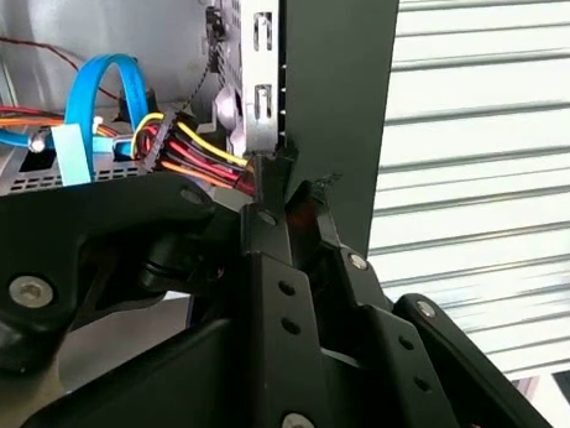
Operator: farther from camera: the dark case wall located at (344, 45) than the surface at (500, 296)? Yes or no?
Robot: no
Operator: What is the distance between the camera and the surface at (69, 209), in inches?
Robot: 3.4 inches
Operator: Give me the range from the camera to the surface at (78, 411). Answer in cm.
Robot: 5.7 centimetres
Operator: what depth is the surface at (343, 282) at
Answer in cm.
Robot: 11.7 centimetres
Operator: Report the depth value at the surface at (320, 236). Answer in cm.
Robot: 13.4 centimetres
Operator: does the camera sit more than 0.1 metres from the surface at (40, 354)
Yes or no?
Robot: no
